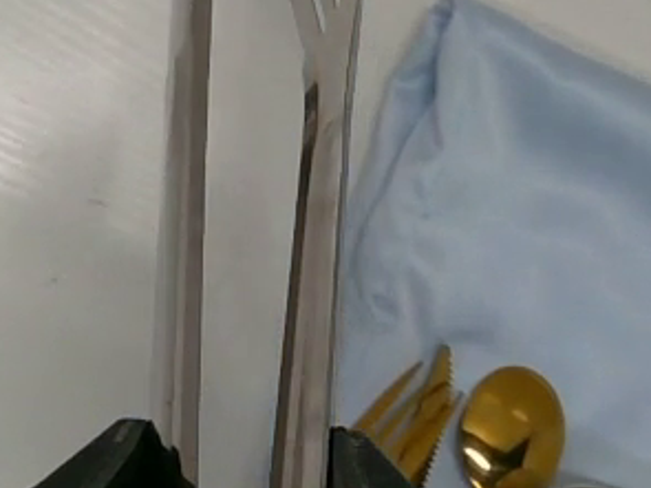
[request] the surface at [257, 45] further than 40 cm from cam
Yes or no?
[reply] no
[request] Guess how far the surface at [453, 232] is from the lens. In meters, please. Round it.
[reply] I'd say 0.28 m.
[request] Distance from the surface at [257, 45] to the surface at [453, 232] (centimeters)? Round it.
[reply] My estimate is 8 cm.
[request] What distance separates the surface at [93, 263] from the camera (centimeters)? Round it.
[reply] Approximately 25 cm.
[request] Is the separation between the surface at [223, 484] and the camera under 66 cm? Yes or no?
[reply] yes
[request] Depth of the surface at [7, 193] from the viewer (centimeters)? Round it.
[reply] About 25 cm.
